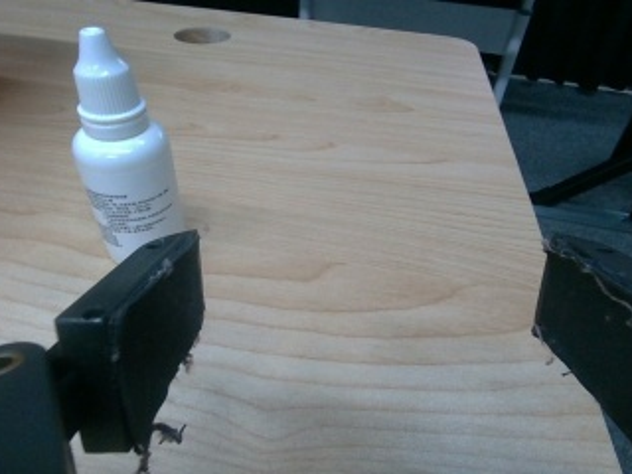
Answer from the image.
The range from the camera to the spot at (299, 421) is 12.7 cm.
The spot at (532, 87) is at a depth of 185.7 cm.
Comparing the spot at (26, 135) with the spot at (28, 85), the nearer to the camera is the spot at (26, 135).
